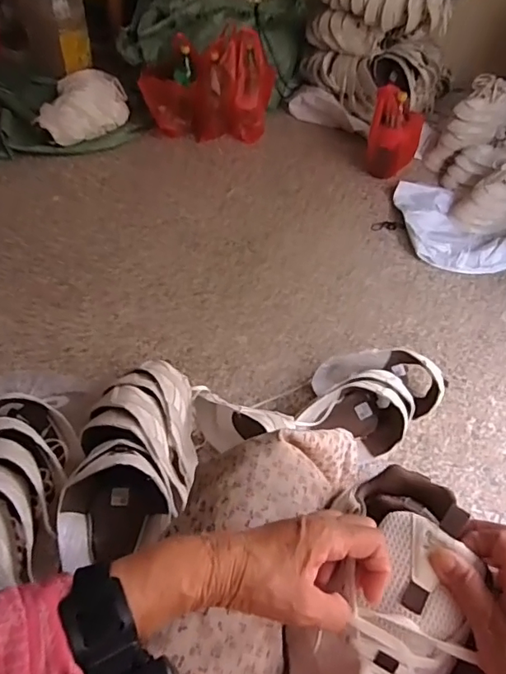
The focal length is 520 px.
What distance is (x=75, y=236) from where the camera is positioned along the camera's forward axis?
131.8 cm

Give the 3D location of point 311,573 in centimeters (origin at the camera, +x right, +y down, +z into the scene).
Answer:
(3.9, 15.5, 34.4)

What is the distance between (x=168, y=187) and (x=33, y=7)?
0.708 metres

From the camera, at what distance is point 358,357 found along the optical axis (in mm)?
1012

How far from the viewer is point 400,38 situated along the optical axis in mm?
1781

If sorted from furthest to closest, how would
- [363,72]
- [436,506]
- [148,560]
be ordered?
[363,72] > [436,506] > [148,560]

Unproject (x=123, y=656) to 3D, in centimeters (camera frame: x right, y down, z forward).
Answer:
(-7.5, 18.4, 30.1)

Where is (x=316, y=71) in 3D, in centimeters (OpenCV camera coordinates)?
(21.6, -91.2, 179.2)

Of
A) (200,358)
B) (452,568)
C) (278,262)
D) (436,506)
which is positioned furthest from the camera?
(278,262)

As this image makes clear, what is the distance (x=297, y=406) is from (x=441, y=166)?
103.6 cm

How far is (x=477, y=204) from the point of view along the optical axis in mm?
1435

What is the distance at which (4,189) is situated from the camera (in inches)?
55.31

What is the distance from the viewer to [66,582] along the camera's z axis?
307 millimetres

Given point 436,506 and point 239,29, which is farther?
point 239,29

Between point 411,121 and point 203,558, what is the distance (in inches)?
56.45

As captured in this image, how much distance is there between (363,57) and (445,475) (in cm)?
138.1

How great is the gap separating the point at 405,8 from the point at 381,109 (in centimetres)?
37.0

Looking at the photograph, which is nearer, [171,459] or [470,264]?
[171,459]

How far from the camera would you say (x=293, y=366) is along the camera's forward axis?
3.577ft

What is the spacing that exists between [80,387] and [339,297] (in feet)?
2.020

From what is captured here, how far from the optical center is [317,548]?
0.344m

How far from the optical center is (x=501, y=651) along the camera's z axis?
33.3 centimetres

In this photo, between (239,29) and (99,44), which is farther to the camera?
(99,44)
